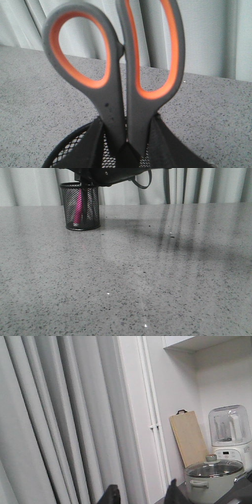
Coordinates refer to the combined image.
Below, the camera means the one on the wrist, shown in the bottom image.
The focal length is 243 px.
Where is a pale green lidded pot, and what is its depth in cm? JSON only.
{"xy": [214, 481], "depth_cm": 93.7}
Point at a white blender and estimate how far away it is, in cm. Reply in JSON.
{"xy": [229, 438], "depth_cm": 139.1}
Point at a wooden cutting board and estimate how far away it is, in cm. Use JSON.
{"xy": [190, 438], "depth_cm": 141.5}
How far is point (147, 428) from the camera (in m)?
1.179
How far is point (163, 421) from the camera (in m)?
1.277
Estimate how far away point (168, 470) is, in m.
1.231
